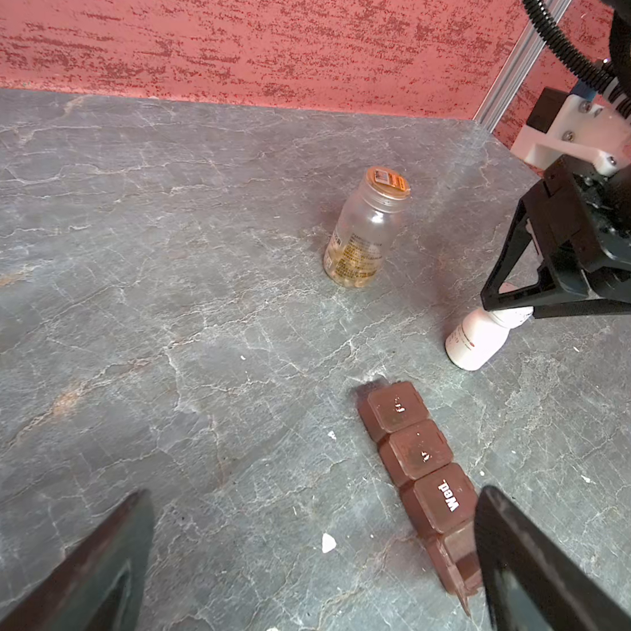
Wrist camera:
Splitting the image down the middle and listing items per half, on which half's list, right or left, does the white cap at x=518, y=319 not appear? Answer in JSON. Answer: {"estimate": "left"}
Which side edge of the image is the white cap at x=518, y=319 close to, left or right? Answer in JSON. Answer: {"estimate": "right"}
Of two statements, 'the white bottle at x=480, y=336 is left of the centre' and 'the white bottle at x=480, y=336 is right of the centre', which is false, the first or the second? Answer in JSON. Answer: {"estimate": "the first"}
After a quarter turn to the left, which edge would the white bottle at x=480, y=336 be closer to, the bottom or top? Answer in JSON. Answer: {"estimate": "top"}
